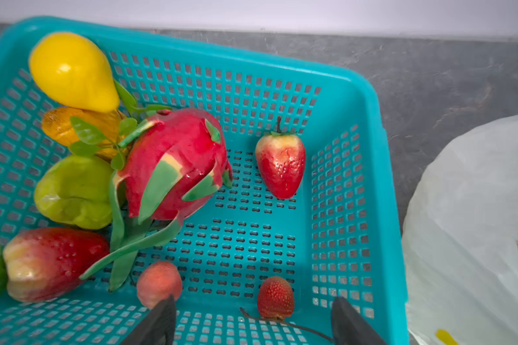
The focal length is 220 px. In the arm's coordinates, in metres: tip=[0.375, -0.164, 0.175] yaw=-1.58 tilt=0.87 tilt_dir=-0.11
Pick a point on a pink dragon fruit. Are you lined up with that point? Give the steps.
Pink dragon fruit: pixel (177, 168)
Going straight down, the gripper lands at: (228, 297)
Error right in the image ≈ -0.049 m
Error up in the image ≈ 0.095 m
Image right, in the arm's axes = (cos(yaw), sin(yaw)) = (cos(-1.58), sin(-1.58)) = (-0.009, -1.000)
Image up, in the arm's axes = (-sin(yaw), cos(yaw)) = (1.000, -0.009)
Move = error right × image right + error up × image up = -0.049 × (-0.009, -1.000) + 0.095 × (1.000, -0.009) = (0.095, 0.048) m
Goal = tip + move = (0.375, -0.164) + (0.095, 0.048) = (0.470, -0.116) m
Length of the move = √(0.095² + 0.048²) = 0.106 m
Lined up (within 0.02 m)? 0.106 ≥ 0.02, so no
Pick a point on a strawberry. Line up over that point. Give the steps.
Strawberry: pixel (280, 149)
Going straight down, the gripper lands at: (228, 297)
Error right in the image ≈ 0.052 m
Error up in the image ≈ 0.143 m
Image right, in the arm's axes = (cos(yaw), sin(yaw)) = (cos(-1.58), sin(-1.58)) = (-0.009, -1.000)
Image up, in the arm's axes = (-sin(yaw), cos(yaw)) = (1.000, -0.009)
Move = error right × image right + error up × image up = 0.052 × (-0.009, -1.000) + 0.143 × (1.000, -0.009) = (0.143, -0.053) m
Goal = tip + move = (0.375, -0.164) + (0.143, -0.053) = (0.518, -0.217) m
Length of the move = √(0.143² + (-0.053)²) = 0.153 m
Already lined up (within 0.02 m)? 0.153 ≥ 0.02, so no
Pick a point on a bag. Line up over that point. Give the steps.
Bag: pixel (487, 188)
Going straight down, the gripper lands at: (228, 297)
Error right in the image ≈ 0.169 m
Error up in the image ≈ 0.067 m
Image right, in the arm's axes = (cos(yaw), sin(yaw)) = (cos(-1.58), sin(-1.58)) = (-0.009, -1.000)
Image up, in the arm's axes = (-sin(yaw), cos(yaw)) = (1.000, -0.009)
Move = error right × image right + error up × image up = 0.169 × (-0.009, -1.000) + 0.067 × (1.000, -0.009) = (0.065, -0.170) m
Goal = tip + move = (0.375, -0.164) + (0.065, -0.170) = (0.440, -0.334) m
Length of the move = √(0.065² + (-0.170)²) = 0.182 m
Already lined up (within 0.02 m)? 0.182 ≥ 0.02, so no
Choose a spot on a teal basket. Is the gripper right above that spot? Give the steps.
Teal basket: pixel (323, 239)
Going straight down, the gripper lands at: (228, 297)
Error right in the image ≈ 0.100 m
Error up in the image ≈ 0.053 m
Image right, in the arm's axes = (cos(yaw), sin(yaw)) = (cos(-1.58), sin(-1.58)) = (-0.009, -1.000)
Image up, in the arm's axes = (-sin(yaw), cos(yaw)) = (1.000, -0.009)
Move = error right × image right + error up × image up = 0.100 × (-0.009, -1.000) + 0.053 × (1.000, -0.009) = (0.052, -0.100) m
Goal = tip + move = (0.375, -0.164) + (0.052, -0.100) = (0.427, -0.264) m
Length of the move = √(0.052² + (-0.100)²) = 0.113 m
Lined up (within 0.02 m)? 0.113 ≥ 0.02, so no
